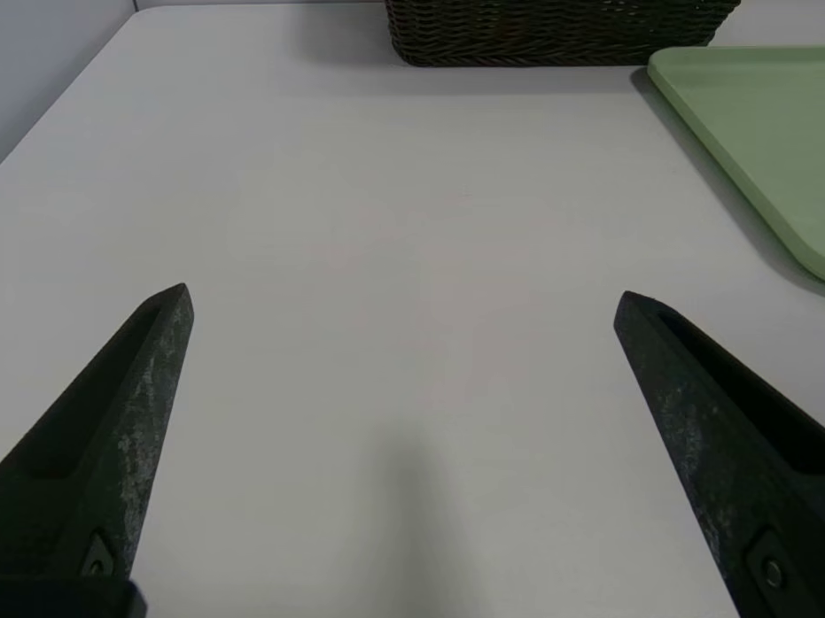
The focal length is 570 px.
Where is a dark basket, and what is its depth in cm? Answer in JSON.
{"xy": [555, 34], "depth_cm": 41.0}
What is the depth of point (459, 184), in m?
0.318
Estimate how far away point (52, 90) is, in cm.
43.0
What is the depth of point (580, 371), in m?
0.223
